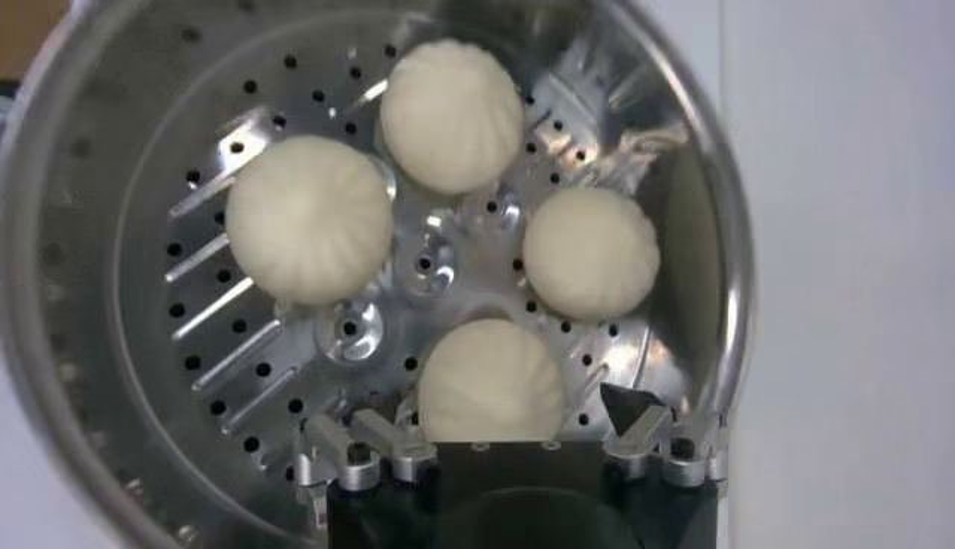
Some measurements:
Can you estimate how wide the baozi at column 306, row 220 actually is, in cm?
7.0 cm.
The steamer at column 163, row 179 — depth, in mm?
229 mm.
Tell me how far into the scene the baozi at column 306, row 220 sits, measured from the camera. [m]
0.204 m.
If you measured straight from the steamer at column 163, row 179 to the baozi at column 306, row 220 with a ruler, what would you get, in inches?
3.3 in.
